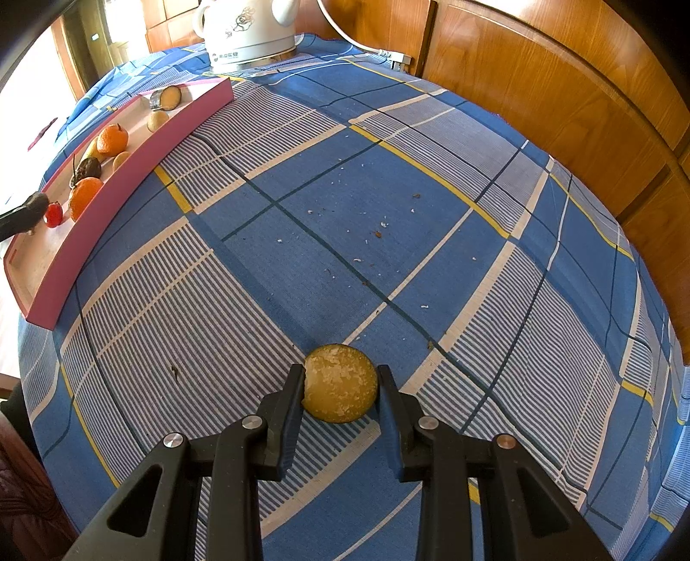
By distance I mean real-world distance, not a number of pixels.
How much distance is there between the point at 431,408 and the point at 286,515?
0.090 meters

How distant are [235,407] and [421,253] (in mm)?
135

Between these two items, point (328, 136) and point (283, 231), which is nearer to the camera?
point (283, 231)

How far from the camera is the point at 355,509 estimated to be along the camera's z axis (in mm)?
98

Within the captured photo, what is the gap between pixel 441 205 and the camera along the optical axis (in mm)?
173

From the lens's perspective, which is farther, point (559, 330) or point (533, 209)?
point (533, 209)

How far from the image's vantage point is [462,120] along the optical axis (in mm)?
228

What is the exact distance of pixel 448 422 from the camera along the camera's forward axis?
0.118m

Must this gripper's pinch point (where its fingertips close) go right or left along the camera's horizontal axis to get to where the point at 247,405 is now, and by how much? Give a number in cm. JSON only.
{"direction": "left", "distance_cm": 4.5}

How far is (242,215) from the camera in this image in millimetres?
158

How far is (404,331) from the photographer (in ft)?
0.447

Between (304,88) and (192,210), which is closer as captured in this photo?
(192,210)

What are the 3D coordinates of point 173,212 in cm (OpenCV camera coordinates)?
(-11.8, -6.3, 15.4)

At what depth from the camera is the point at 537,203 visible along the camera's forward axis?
0.611 feet

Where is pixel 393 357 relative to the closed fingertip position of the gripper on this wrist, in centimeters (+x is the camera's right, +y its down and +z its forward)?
(2.6, -0.8, 0.2)

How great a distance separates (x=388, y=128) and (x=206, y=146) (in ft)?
0.540

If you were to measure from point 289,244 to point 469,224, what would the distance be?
0.413 feet

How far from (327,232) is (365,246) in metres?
0.025

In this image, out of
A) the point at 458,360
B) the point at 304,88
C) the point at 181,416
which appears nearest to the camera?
the point at 181,416

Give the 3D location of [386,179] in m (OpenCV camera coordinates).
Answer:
(0.034, -0.089, 0.178)

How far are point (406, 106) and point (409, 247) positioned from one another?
7.73 inches

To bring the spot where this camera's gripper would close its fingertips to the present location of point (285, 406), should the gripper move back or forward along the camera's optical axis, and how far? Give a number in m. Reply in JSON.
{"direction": "back", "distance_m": 0.044}

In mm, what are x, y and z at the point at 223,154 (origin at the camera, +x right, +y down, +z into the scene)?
(-96, -121, 179)

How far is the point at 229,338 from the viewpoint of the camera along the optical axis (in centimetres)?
12.7

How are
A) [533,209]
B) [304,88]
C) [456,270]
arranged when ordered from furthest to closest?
[304,88]
[533,209]
[456,270]

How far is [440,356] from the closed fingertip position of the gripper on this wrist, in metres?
0.053

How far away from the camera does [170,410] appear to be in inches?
4.26
